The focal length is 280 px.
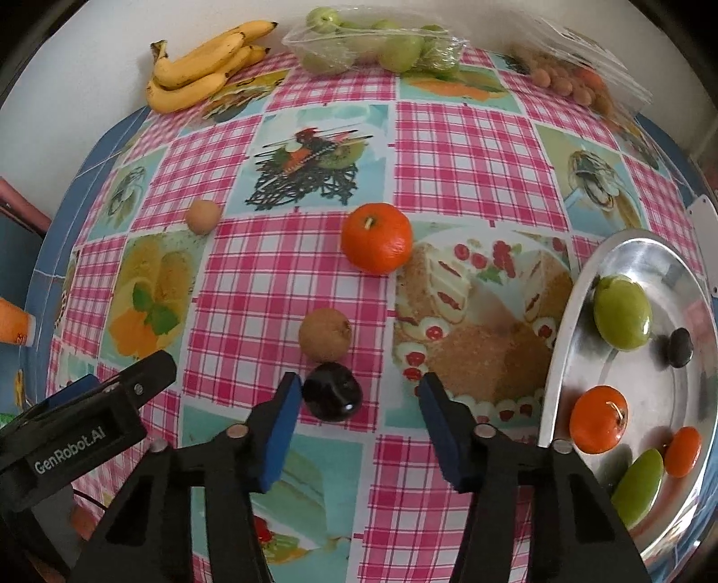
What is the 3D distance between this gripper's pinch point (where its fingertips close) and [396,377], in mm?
20

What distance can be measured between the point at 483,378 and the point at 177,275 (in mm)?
213

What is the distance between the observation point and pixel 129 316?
0.561 ft

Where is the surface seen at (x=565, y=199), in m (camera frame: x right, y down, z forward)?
(0.155, -0.081, 0.150)

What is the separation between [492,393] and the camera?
0.418 feet

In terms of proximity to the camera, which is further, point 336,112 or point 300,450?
point 336,112

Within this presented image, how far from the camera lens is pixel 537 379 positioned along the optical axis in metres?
0.125

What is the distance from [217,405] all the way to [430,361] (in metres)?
0.125

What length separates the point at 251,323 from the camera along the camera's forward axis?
0.154 m

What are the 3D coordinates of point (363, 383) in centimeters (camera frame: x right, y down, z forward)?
(0.3, 3.8, 13.8)

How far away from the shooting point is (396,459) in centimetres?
12.4

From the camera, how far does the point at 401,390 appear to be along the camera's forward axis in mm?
134

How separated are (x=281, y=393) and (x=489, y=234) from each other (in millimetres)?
143

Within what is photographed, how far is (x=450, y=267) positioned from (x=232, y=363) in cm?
13.8

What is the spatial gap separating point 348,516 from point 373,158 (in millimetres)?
227

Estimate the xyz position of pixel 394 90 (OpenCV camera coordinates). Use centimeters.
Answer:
(3.4, -20.2, 19.6)

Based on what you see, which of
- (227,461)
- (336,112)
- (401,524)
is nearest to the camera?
(227,461)

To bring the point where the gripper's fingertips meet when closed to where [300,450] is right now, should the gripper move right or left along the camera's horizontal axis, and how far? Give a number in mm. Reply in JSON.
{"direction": "left", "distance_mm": 32}

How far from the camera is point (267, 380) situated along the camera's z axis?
0.144 metres

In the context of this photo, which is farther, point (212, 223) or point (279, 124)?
point (279, 124)

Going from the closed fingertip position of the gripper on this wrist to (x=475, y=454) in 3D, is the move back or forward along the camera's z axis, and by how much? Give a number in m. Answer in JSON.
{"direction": "back", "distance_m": 0.062}

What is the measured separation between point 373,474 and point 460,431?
72mm

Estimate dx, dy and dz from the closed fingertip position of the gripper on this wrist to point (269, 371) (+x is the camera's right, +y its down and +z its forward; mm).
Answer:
(-50, -1, 16)

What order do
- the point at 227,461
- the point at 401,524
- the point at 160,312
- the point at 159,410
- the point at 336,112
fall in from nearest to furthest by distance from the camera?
the point at 227,461 → the point at 401,524 → the point at 159,410 → the point at 160,312 → the point at 336,112

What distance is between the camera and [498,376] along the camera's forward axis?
0.129m

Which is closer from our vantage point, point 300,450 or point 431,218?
point 300,450

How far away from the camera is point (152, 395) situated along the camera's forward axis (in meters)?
0.104
